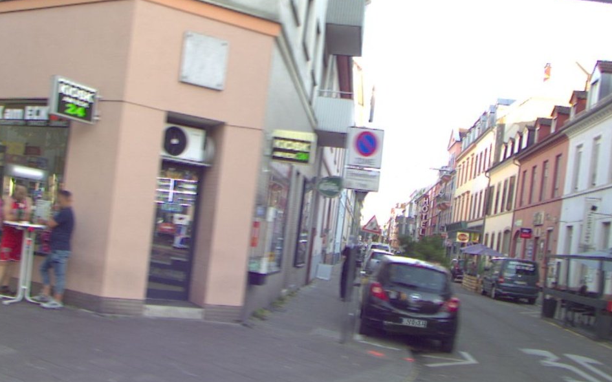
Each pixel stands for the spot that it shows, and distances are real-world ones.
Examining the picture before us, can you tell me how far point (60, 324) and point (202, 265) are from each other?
2615mm

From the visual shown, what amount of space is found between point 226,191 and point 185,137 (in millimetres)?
1060

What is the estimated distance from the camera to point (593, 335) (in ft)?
55.0

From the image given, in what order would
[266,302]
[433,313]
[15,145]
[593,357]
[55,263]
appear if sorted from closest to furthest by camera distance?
[55,263] < [433,313] < [266,302] < [593,357] < [15,145]

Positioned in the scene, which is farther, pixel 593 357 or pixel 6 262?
pixel 593 357

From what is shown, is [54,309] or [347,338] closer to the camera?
[54,309]

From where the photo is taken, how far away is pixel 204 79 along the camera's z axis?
9420mm

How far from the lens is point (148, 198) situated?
29.7 feet

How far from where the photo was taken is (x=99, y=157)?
9.09 meters

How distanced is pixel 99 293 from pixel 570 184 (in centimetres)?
2894

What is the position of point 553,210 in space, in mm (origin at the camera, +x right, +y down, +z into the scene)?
(13291, 1050, 35097)

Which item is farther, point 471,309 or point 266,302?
point 471,309

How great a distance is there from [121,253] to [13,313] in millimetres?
1609

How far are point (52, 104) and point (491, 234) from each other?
46608mm

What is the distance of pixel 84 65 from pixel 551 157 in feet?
106

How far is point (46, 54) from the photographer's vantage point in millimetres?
9801

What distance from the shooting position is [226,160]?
379 inches

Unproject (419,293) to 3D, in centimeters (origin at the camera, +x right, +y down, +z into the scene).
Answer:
(190, 168, 1078)

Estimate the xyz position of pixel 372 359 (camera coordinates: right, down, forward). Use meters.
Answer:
(0.94, 2.31, 8.99)

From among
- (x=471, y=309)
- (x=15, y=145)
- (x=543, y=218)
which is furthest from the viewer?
(x=543, y=218)

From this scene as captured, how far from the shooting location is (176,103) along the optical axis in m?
9.25

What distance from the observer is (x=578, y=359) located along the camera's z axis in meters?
12.2

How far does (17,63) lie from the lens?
1012cm
